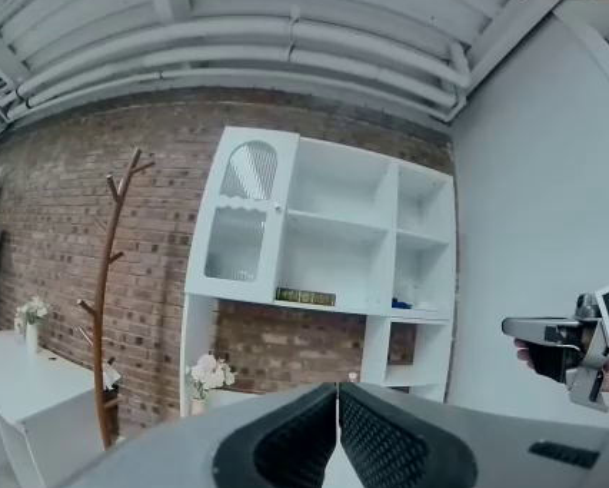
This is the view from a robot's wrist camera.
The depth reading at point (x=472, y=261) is one hundred two centimetres.
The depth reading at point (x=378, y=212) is ninety-four centimetres.
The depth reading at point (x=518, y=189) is seventy-seven centimetres.
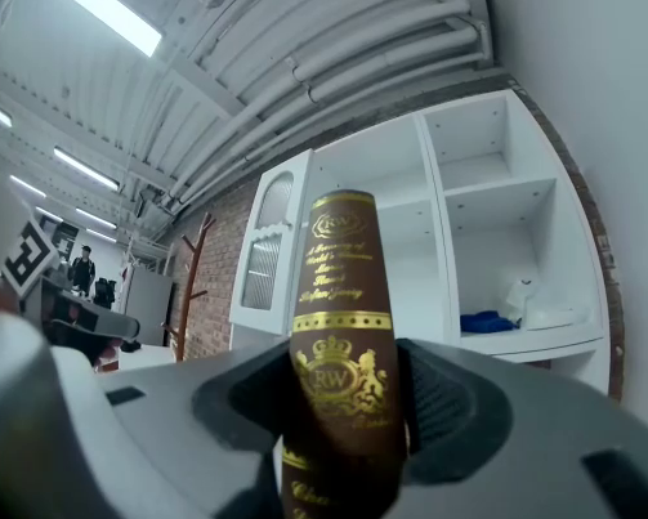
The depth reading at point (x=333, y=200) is eleven centimetres.
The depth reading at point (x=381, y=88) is eighty-four centimetres.
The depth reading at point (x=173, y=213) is two hundred sixty-seven centimetres.
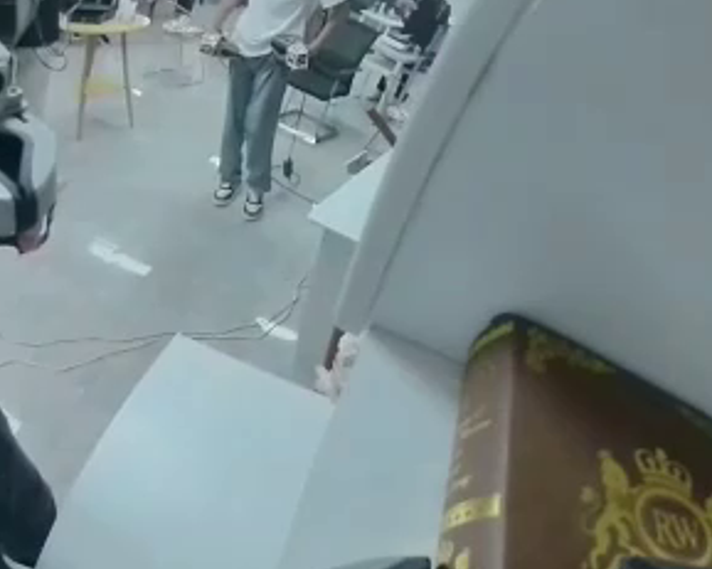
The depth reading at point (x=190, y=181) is two hundred eighty-four centimetres.
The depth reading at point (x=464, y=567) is nine centimetres.
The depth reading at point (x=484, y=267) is fifteen centimetres.
